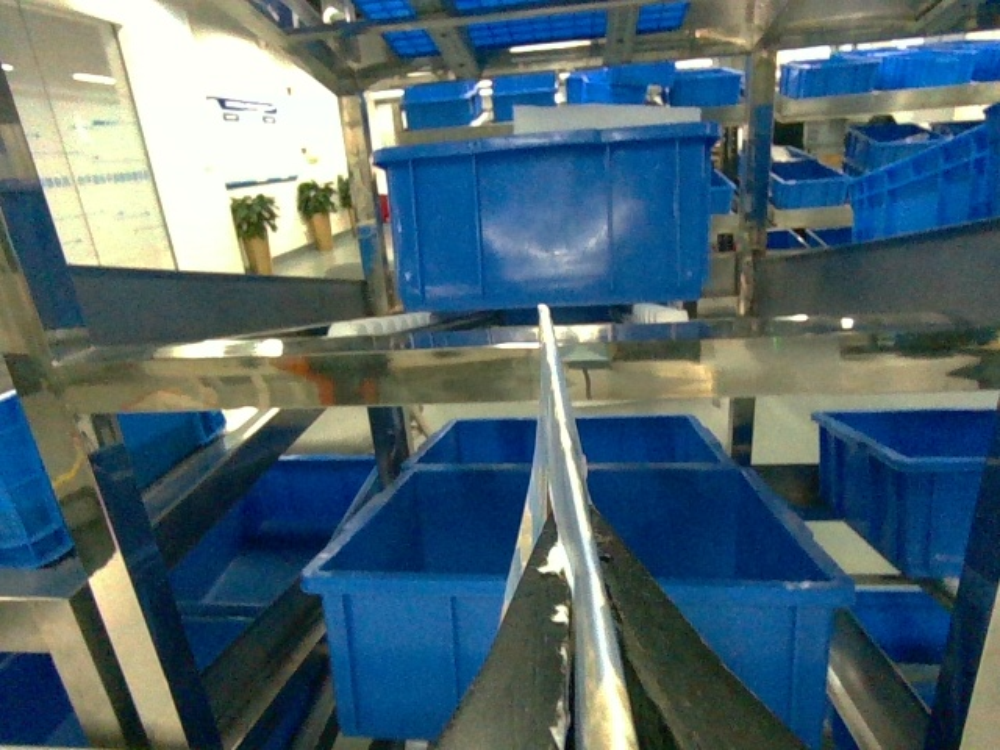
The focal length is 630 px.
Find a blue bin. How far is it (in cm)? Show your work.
Location: (508, 222)
Edge pixels: (392, 230), (707, 210)
Size in pixels = sqrt((707 - 392)**2 + (230 - 210)**2) = 316 px
Real size ~ 32.5 cm
Depth = focal length * real size / size in pixels = 630 * 32.5 / 316 = 64.8 cm
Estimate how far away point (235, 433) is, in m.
0.809
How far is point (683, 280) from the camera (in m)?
0.641
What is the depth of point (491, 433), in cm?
120.7
